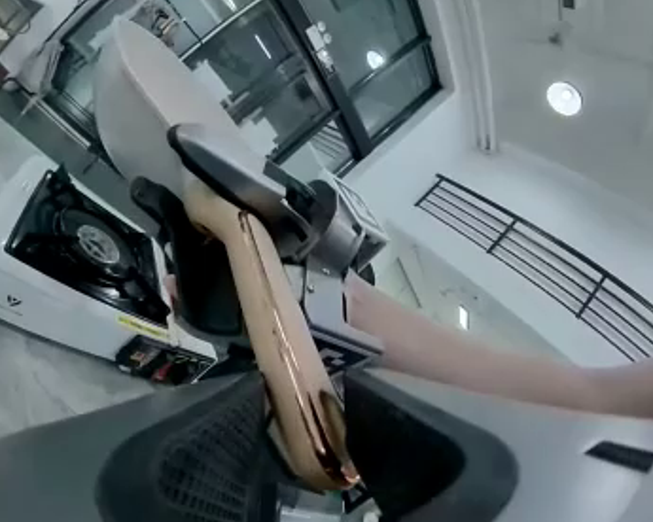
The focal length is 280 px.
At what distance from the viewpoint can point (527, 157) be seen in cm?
400.9

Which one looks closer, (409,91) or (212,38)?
(212,38)

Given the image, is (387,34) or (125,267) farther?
(387,34)

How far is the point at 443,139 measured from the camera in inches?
161.79

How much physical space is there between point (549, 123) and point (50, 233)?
521.6 centimetres

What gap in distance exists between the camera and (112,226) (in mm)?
324

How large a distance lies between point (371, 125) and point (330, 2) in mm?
1698

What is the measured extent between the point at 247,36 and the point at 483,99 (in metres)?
3.412

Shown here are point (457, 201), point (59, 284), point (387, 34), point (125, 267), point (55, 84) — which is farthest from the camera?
point (457, 201)

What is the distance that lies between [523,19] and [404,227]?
339.6 cm

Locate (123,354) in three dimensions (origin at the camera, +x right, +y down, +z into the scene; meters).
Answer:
(-0.208, 0.102, 0.253)

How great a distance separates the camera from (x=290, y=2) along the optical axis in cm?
216.8

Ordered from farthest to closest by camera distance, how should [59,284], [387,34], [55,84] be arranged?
[387,34] > [55,84] > [59,284]

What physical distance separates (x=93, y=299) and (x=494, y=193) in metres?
4.788

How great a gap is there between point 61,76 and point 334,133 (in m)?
3.035

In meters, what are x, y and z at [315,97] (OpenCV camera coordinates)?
(-0.110, -1.884, 2.981)

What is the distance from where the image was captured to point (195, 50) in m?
2.056

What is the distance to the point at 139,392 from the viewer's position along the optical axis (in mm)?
274

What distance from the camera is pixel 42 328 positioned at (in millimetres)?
186

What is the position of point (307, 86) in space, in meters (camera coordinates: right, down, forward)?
(-0.190, -1.955, 2.848)

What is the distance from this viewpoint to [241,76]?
242.9cm

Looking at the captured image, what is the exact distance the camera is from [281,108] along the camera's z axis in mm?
2850
